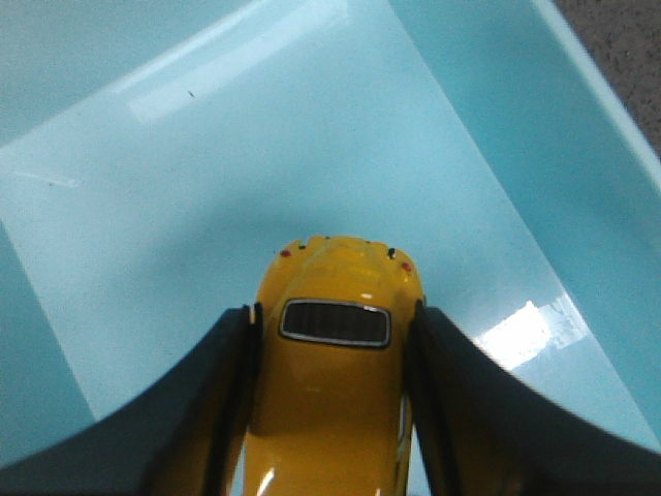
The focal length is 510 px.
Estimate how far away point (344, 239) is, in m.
0.133
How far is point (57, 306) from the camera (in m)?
0.249
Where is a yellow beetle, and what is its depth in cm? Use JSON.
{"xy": [328, 433], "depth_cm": 10.8}
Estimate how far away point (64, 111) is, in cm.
25.6
